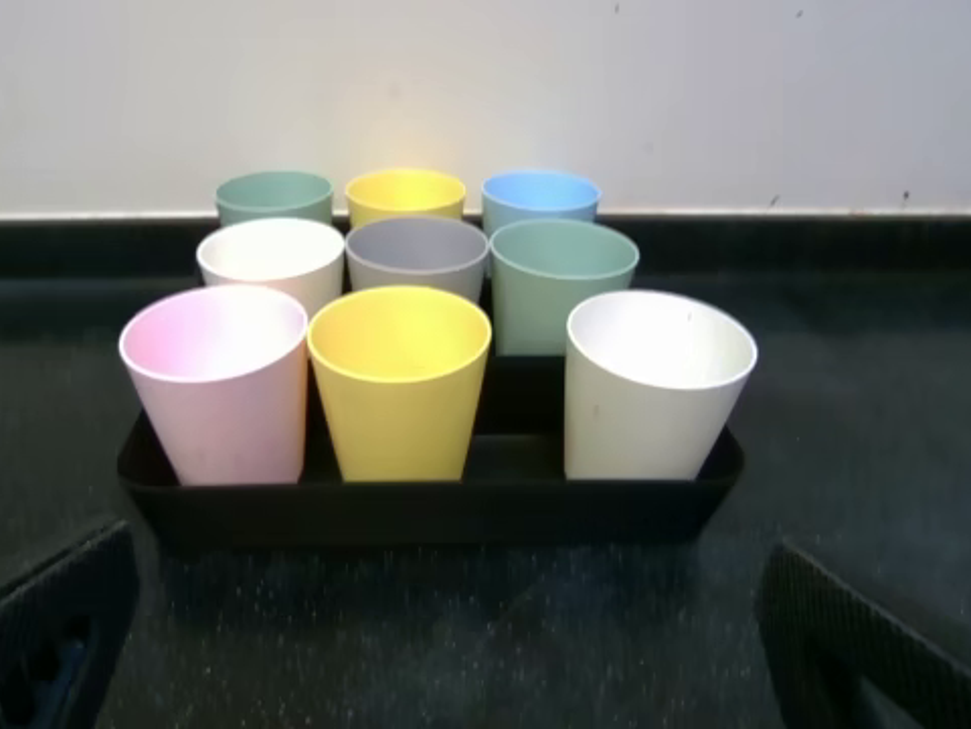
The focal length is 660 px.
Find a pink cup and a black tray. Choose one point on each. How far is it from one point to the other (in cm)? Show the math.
Pink cup: at (215, 381), depth ≈ 23.5 cm
Black tray: at (427, 513), depth ≈ 27.1 cm
Offset in the image plane ≈ 9.5 cm
Depth offset = 27.1 - 23.5 = 3.6 cm
Straight-line distance = √(offset in the image plane² + depth offset²) = √(9.5² + 3.6²) = 10.2 cm
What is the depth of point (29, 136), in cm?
44.7
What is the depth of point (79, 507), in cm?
30.7
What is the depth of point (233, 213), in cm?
39.1
